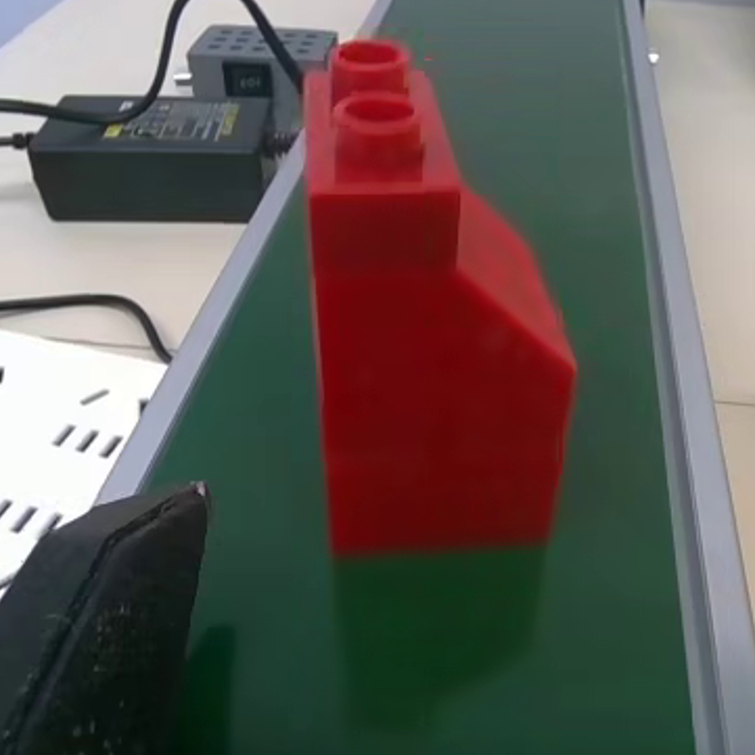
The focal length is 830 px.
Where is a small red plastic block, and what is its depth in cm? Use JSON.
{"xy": [427, 302], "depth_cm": 9.6}
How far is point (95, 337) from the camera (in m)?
0.274
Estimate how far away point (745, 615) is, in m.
0.114
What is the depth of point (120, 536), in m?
0.078
